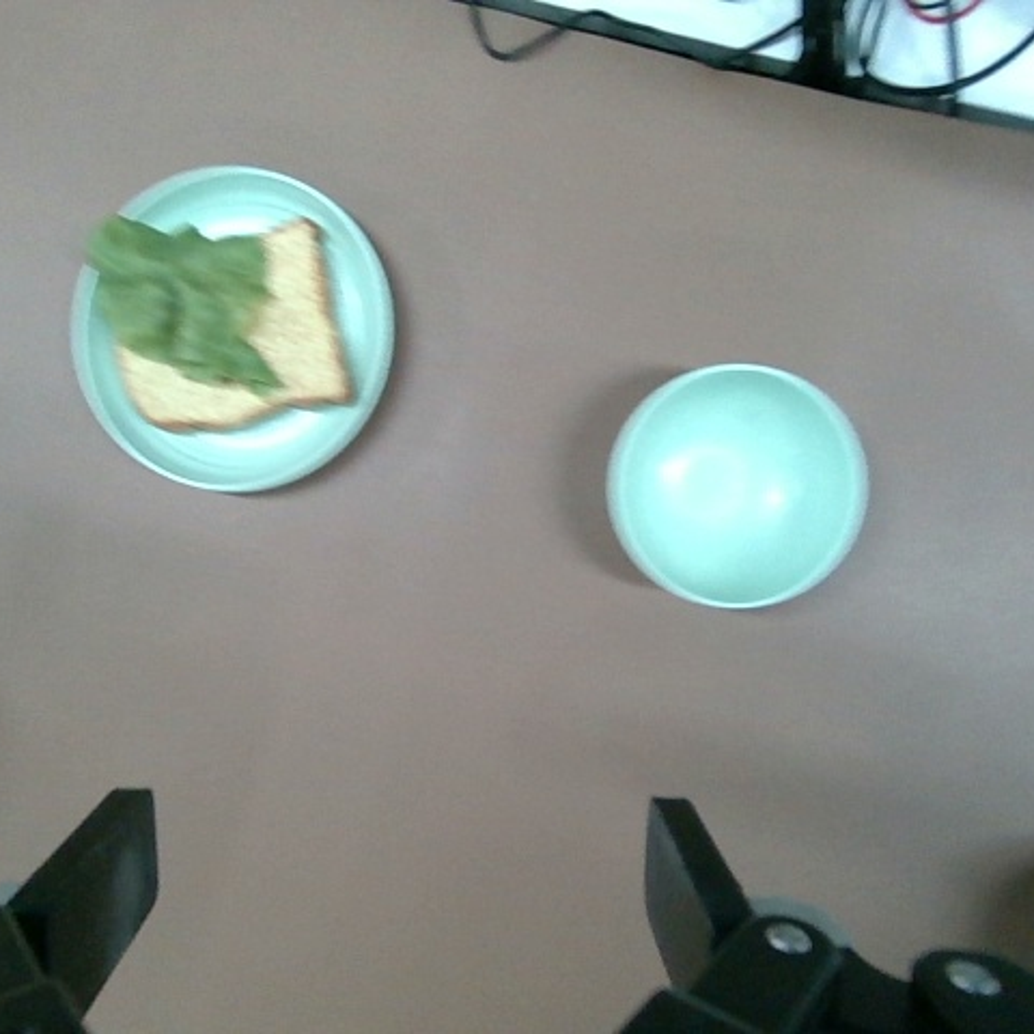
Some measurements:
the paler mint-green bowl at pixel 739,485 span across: 14 cm
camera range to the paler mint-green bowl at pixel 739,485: 50 cm
